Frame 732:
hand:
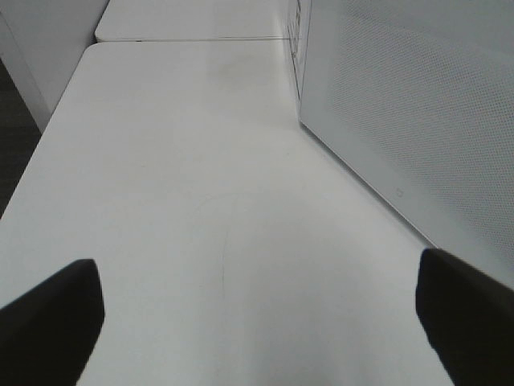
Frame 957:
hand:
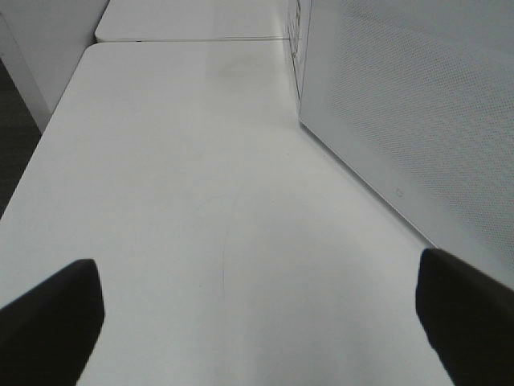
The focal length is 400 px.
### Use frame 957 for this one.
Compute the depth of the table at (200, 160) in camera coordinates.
Looks like 0.505 m.

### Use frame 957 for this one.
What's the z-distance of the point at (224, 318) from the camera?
Maybe 0.366 m.

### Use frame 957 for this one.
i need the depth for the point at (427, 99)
Its depth is about 0.346 m.

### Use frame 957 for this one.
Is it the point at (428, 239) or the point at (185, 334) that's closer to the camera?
The point at (185, 334) is in front.

